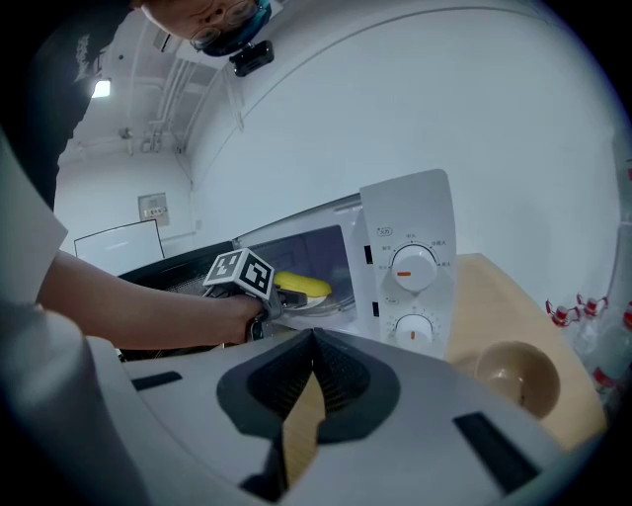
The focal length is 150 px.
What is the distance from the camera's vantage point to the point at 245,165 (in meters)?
1.025

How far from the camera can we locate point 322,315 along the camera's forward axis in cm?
28.5

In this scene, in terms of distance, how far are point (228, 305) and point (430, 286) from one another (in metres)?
0.225

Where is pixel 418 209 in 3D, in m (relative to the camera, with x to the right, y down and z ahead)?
(0.082, -0.036, 0.101)

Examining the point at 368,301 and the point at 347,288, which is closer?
the point at 368,301

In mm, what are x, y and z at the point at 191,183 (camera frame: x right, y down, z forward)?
(-1950, -1128, 1815)

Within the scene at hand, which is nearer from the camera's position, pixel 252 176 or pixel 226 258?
pixel 226 258

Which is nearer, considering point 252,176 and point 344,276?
point 344,276

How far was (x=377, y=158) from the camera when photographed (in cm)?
55.7

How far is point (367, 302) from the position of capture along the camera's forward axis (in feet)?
0.614

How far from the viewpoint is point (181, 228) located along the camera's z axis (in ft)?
5.764

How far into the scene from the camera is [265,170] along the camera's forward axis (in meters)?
0.929

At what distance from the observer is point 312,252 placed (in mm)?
537

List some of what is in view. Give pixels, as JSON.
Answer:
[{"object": "bright ceiling lamp", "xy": [101, 89]}]

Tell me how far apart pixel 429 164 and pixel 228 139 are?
1.580 metres

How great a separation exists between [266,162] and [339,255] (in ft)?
2.853

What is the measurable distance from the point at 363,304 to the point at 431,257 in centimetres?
11.6

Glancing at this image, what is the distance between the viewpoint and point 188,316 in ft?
0.418
